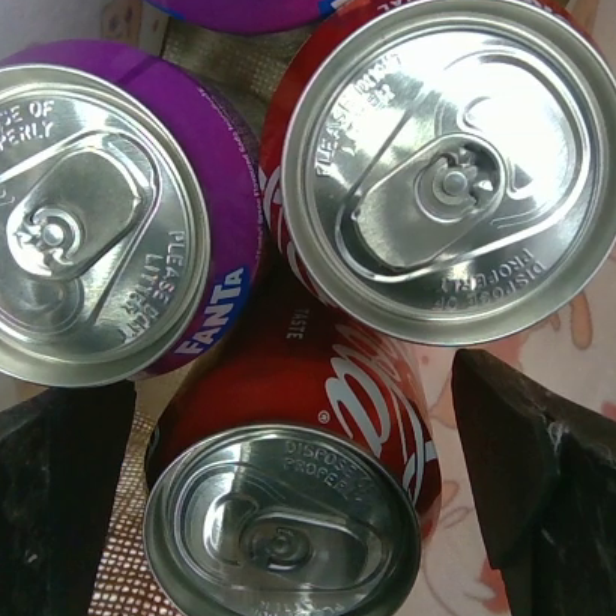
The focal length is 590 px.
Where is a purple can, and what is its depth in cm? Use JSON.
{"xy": [80, 205], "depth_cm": 9.7}
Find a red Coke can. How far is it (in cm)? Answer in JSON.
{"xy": [293, 475], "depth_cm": 10.8}
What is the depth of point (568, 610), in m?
0.086
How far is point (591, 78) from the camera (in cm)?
8.5
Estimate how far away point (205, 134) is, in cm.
9.8
